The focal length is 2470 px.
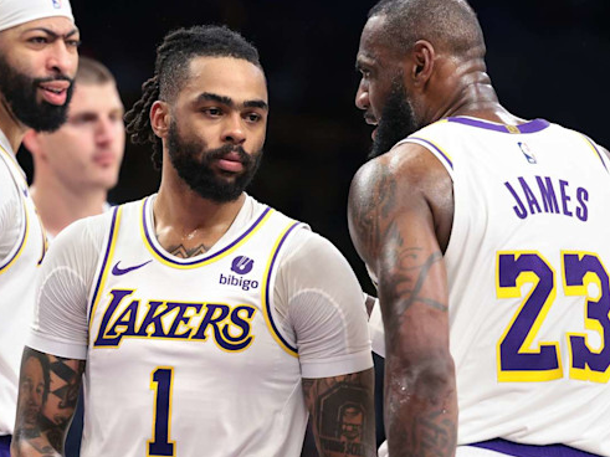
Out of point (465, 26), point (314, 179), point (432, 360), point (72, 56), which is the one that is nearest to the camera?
point (432, 360)

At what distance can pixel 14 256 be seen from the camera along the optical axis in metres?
7.89

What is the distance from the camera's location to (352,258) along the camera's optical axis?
26667 mm

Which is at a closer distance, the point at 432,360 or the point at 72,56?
the point at 432,360

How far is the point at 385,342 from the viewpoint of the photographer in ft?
20.5

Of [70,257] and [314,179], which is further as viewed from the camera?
[314,179]

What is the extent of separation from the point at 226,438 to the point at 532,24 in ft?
75.0

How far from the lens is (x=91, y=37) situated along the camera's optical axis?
28168 mm

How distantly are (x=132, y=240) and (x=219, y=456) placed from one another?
2.87ft

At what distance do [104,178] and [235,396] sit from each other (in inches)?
189

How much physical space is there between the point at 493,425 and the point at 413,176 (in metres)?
0.68

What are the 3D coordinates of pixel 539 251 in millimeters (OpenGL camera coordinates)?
(605, -59, -6380)

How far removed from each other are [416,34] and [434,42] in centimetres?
6

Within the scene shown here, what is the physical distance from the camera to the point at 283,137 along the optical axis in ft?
95.9

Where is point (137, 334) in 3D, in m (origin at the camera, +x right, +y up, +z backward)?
(-0.47, -0.30, -6.94)

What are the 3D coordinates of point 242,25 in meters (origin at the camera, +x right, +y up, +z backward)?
(-0.74, 2.42, -29.42)

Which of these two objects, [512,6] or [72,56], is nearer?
[72,56]

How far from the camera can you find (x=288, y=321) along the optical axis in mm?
6923

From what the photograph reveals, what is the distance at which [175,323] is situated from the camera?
6909 mm

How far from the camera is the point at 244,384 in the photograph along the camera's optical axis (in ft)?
22.4

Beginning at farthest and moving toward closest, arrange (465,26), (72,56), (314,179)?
(314,179) > (72,56) > (465,26)

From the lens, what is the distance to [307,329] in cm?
688

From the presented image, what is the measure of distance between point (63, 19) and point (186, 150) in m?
1.92
